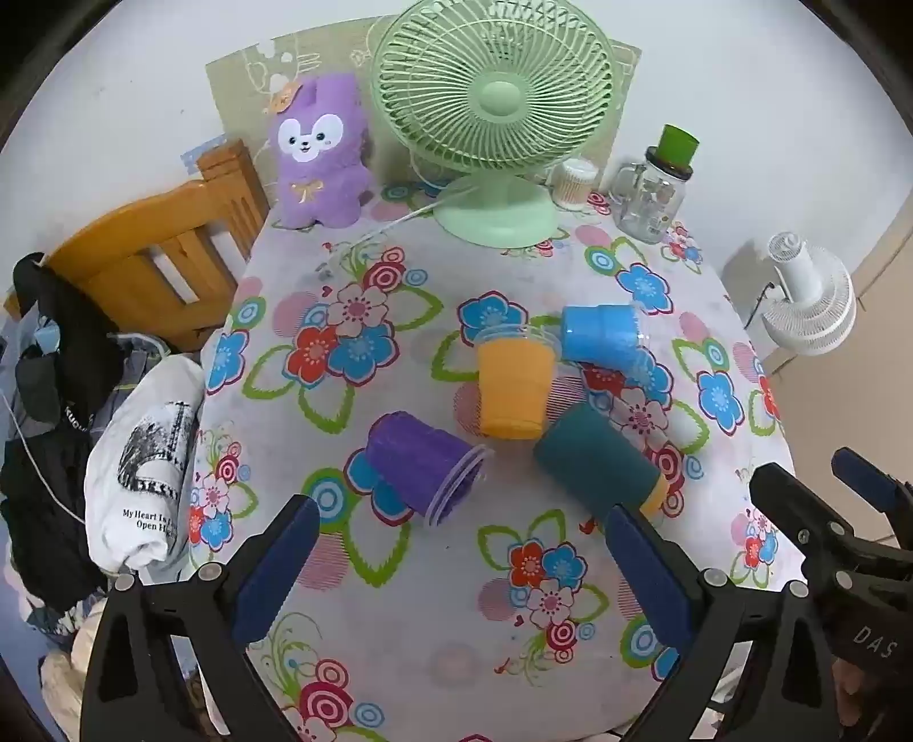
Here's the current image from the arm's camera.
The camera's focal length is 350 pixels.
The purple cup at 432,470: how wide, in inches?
2.3

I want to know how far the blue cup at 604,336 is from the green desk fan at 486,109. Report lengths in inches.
9.0

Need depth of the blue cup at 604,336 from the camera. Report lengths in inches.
11.7

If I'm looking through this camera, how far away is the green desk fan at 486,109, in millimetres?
216

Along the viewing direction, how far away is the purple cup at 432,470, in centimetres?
23.0

